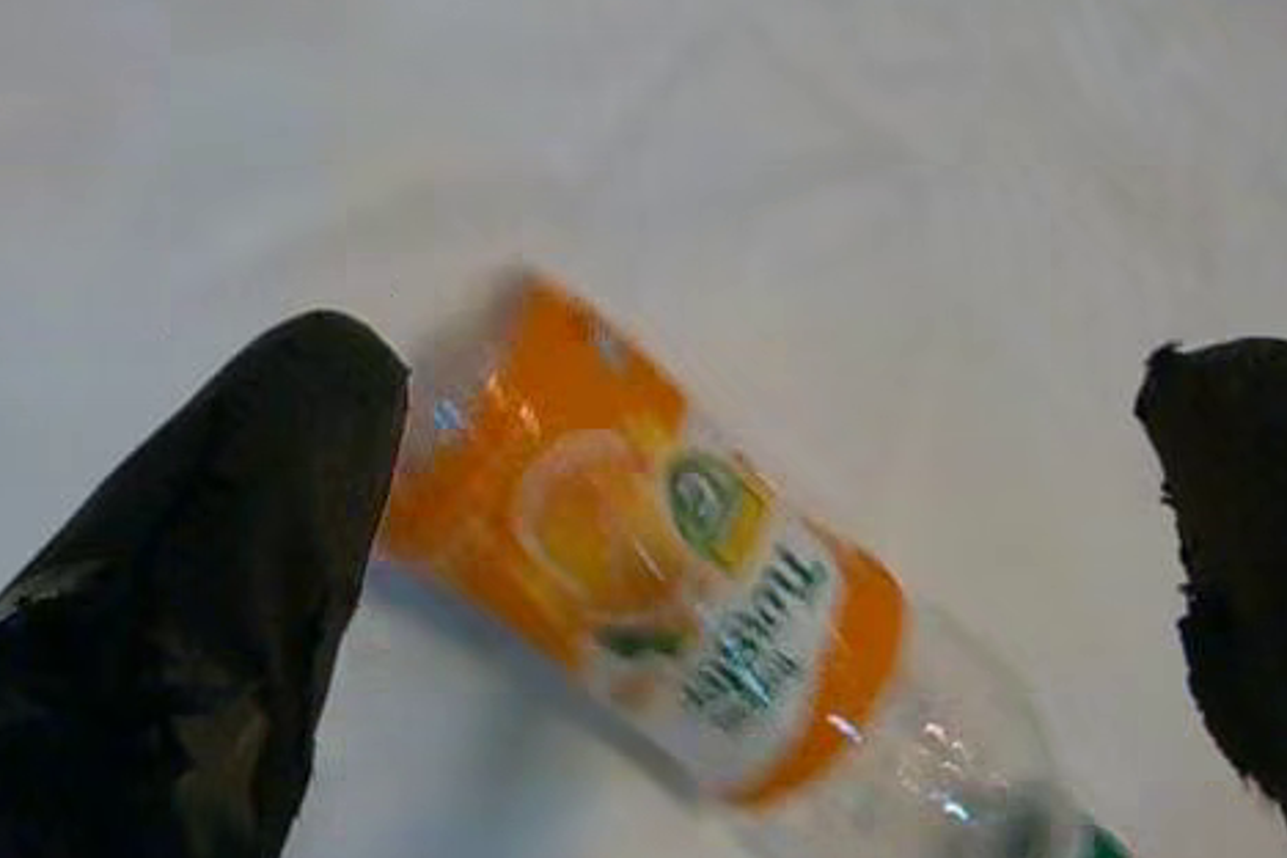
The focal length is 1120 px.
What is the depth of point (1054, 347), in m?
0.351
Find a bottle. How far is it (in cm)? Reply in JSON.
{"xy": [699, 611], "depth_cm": 19.1}
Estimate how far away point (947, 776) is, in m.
0.221
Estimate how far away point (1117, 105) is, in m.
0.435
